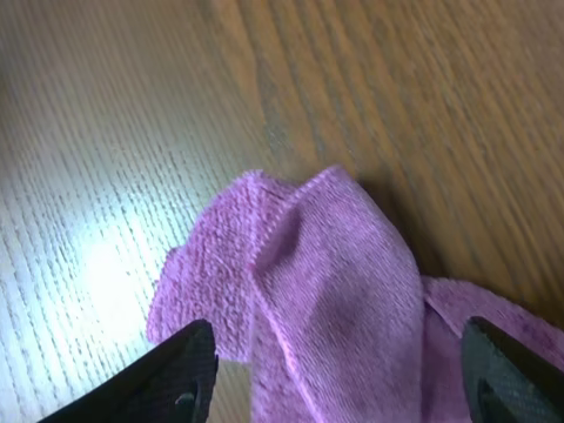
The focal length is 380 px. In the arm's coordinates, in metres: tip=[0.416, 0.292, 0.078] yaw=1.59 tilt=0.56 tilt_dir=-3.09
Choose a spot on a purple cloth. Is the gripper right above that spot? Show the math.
Purple cloth: pixel (293, 268)
Going straight down, the gripper lands at: (334, 323)
Error right in the picture ≈ -0.015 m
Error up in the picture ≈ 0.019 m
Picture right, in the arm's axes = (cos(yaw), sin(yaw)) = (cos(1.59), sin(1.59)) = (-0.019, 1.000)
Picture up, in the arm's axes = (-sin(yaw), cos(yaw)) = (-1.000, -0.019)
Move = error right · picture right + error up · picture up = -0.015 · (-0.019, 1.000) + 0.019 · (-1.000, -0.019) = (-0.019, -0.015) m
Target = tip + move = (0.416, 0.292) + (-0.019, -0.015) = (0.397, 0.277) m
Distance to move = √((-0.019)² + (-0.015)²) = 0.024 m
Lined up (within 0.02 m)? 0.024 ≥ 0.02, so no
